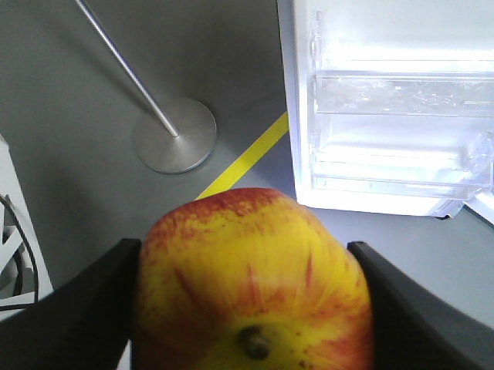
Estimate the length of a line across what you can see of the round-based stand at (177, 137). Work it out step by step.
True span ≈ 27.5 cm
Opposite edges: (139, 157), (214, 118)
Span in the image = √((214 − 139)² + (157 − 118)²) = 85 px
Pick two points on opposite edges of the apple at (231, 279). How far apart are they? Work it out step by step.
True span ≈ 5.9 cm
Opposite edges: (137, 279), (364, 279)
Span in the image = 364 − 137 = 227 px
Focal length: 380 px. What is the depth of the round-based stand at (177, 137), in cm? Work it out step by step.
Distance = focal length × true span ÷ span in the image = 380 × 27.5 ÷ 85 = 122.9 cm
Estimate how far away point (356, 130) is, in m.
0.633
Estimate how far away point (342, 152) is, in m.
0.684
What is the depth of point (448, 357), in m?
0.066
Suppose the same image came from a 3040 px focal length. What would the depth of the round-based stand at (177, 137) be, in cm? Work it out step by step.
Distance = focal length × true span ÷ span in the image = 3040 × 27.5 ÷ 85 = 983.5 cm
